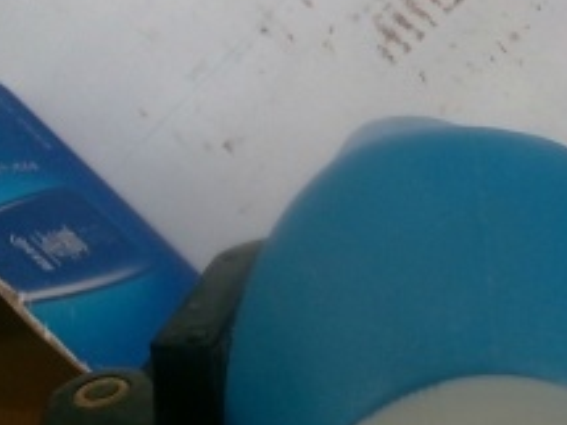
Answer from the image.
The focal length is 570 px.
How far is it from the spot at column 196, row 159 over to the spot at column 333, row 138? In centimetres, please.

9.2

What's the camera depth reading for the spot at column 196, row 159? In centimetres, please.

39.3

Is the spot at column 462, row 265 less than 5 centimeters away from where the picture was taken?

Nope.

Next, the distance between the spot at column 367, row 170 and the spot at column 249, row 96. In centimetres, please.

31.2

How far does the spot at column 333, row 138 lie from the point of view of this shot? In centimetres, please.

38.0

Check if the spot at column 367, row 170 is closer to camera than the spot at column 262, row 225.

Yep.

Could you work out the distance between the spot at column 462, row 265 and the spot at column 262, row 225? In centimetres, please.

32.8

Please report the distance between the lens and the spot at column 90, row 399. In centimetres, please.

7.4

